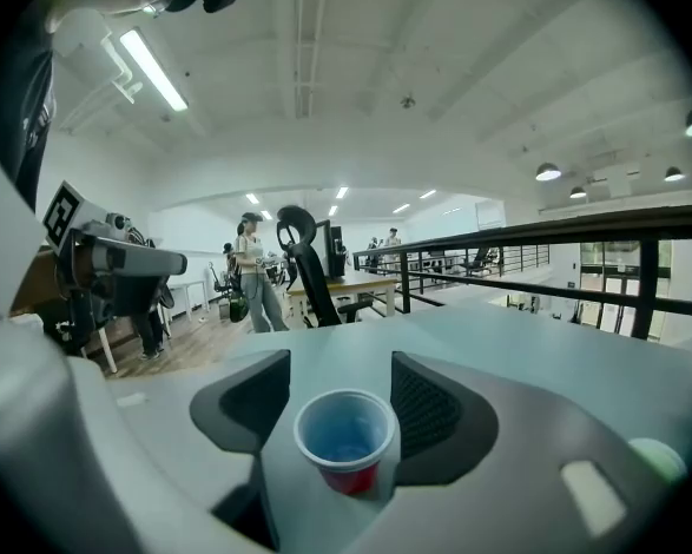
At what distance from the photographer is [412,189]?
9.860 feet

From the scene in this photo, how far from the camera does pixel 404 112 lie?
97.77 inches

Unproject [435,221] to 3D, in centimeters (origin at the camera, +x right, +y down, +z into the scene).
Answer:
(277.7, -170.9, 505.2)

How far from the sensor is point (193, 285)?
151.01 inches

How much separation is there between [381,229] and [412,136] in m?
2.784

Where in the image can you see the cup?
[343,444]

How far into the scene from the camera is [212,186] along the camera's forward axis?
229.1 centimetres

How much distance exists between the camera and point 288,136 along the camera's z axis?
7.847 ft

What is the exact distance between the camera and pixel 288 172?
2.538 meters

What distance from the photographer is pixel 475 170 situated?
10.405 feet

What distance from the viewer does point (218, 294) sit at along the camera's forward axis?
496.6 centimetres

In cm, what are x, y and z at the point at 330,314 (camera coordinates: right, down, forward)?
(-4.9, 11.9, 56.6)

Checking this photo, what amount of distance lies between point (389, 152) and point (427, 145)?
0.892 m

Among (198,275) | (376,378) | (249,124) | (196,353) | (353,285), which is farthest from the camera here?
(198,275)

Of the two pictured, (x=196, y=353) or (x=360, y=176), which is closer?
(x=196, y=353)

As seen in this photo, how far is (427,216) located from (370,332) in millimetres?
5651

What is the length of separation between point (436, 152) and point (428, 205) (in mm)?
2303

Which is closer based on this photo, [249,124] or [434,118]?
[249,124]
